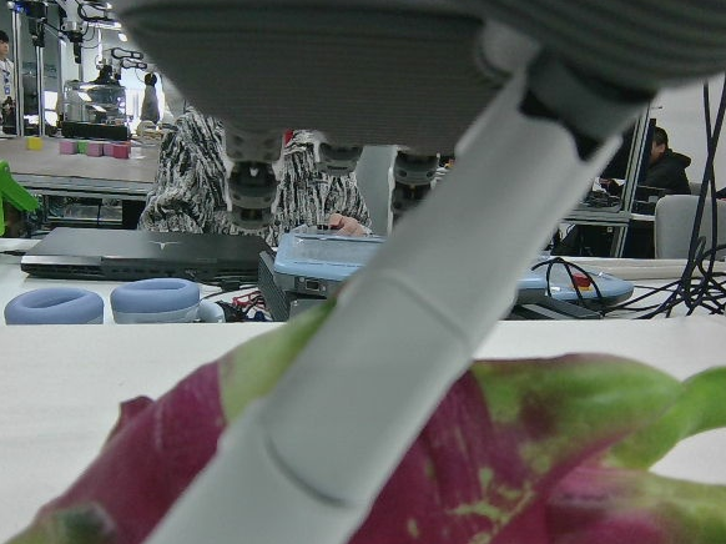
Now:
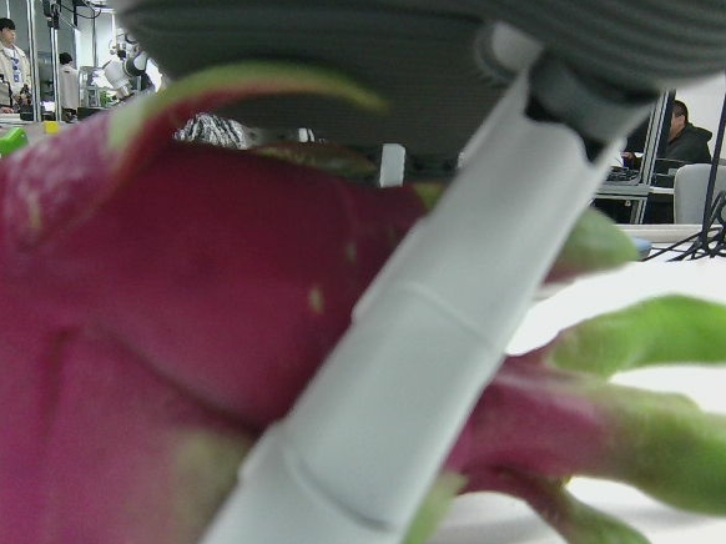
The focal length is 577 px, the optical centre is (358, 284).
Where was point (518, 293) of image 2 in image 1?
moved
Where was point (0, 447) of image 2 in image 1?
out of view
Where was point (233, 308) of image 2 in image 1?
out of view
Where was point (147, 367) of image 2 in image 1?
out of view
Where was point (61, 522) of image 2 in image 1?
out of view
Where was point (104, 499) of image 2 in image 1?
out of view
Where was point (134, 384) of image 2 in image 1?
out of view
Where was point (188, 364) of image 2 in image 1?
out of view
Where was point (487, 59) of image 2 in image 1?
on the gripper
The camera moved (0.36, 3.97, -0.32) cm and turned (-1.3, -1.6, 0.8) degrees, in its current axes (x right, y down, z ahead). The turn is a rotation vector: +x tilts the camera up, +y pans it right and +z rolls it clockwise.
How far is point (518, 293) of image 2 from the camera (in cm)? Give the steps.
Match in image 1: it moved, so can't triangulate
Depth by eye: about 7.8 cm
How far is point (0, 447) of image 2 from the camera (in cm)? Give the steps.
Match in image 1: out of view, so can't triangulate
Depth by eye: about 8.3 cm
